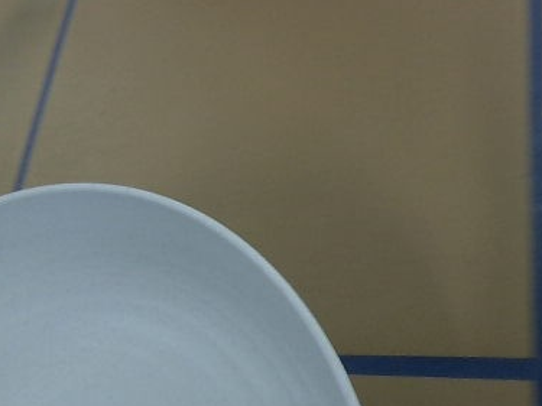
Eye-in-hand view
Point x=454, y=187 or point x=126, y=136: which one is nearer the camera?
point x=454, y=187
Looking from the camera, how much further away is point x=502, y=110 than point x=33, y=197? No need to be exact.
approx. 13 cm
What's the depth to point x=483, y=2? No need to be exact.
approx. 37 cm
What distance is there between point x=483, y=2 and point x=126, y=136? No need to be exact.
approx. 25 cm
